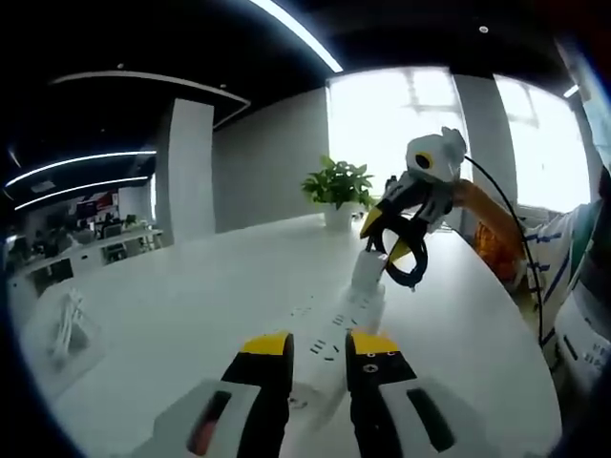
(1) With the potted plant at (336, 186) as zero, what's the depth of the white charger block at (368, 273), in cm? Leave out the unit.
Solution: -66.4
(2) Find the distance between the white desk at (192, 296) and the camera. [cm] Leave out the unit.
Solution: 28.8
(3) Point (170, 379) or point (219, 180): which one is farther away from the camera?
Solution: point (219, 180)
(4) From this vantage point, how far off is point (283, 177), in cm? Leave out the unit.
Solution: 258.8
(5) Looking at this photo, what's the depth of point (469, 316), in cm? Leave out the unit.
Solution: 19.0
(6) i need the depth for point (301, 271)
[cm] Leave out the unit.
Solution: 40.7
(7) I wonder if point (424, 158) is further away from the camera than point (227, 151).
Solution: nope
